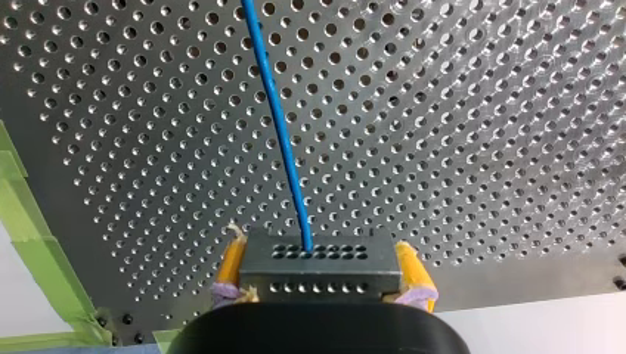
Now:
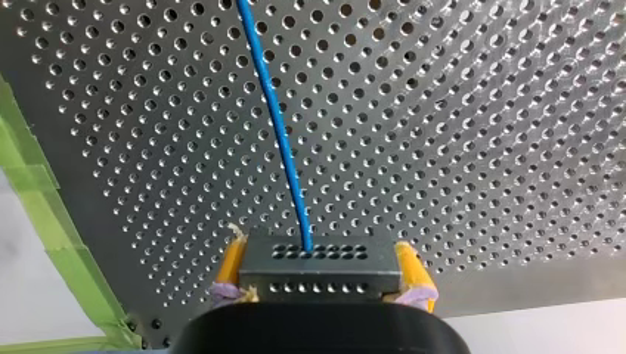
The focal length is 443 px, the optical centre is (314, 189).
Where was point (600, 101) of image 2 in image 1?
[575, 98]
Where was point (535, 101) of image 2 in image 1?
[512, 96]
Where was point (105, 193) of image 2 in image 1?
[75, 183]
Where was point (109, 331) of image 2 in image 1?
[78, 326]
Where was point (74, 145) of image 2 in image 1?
[43, 131]
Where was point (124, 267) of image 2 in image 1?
[95, 260]
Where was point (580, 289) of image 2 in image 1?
[554, 286]
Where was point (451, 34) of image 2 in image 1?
[431, 27]
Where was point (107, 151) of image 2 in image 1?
[77, 138]
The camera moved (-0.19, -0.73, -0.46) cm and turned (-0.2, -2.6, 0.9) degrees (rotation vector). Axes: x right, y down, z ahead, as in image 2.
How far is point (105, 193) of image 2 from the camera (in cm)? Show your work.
Same point in image 1: (75, 183)
Lens distortion: small
Corrected for the turn = (75, 183) rotated by (0.2, 2.6, -0.9) degrees = (100, 185)
Disparity in y = 185 − 193 = -8 px, too small to triangulate
Estimated depth ≈ 39.6 cm
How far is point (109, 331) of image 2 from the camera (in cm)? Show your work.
Same point in image 1: (78, 326)
Lens distortion: small
Corrected for the turn = (78, 326) rotated by (0.2, 2.6, -0.9) degrees = (106, 325)
Disparity in y = 325 − 331 = -6 px, too small to triangulate
Estimated depth ≈ 49.7 cm
